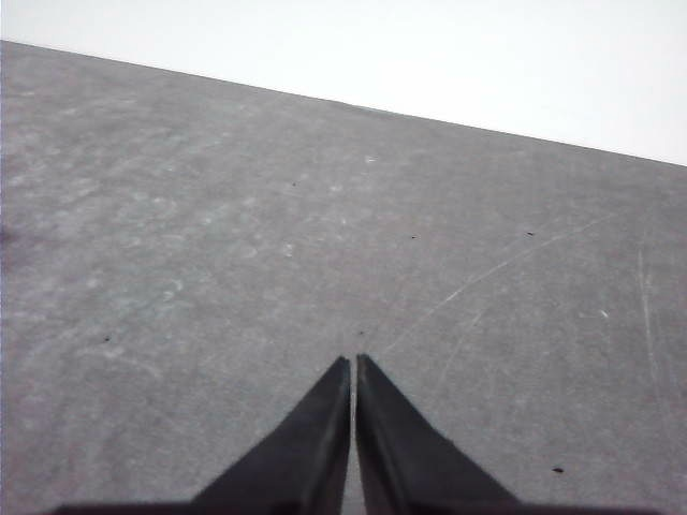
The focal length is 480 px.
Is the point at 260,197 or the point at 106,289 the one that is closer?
the point at 106,289

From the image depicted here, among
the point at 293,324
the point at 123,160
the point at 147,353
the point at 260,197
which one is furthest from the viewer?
the point at 123,160

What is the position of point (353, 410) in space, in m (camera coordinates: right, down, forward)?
(0.000, 0.056, 0.178)

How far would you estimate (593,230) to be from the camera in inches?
18.15

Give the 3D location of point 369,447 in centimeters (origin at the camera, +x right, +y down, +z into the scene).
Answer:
(0.3, 3.7, 9.4)

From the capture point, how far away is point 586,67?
62.5cm

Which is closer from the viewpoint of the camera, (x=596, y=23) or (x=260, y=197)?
(x=260, y=197)

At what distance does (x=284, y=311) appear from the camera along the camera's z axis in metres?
0.31

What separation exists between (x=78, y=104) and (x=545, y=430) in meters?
0.60

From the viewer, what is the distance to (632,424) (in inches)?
10.59

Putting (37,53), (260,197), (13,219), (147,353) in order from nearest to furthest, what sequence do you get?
(147,353) < (13,219) < (260,197) < (37,53)

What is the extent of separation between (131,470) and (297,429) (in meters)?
0.17

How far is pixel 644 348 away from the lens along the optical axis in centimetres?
32.4

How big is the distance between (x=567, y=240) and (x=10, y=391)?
421 millimetres

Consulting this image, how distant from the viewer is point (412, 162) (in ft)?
1.81

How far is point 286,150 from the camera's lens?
21.21 inches

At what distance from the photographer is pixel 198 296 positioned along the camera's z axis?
31.5cm

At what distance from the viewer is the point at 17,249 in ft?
1.10

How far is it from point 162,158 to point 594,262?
0.41 meters

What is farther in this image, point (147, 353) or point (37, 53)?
point (37, 53)

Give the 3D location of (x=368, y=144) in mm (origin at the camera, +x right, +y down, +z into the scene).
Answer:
(19, -135, 585)

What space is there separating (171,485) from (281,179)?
31.8 cm

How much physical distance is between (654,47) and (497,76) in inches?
7.31
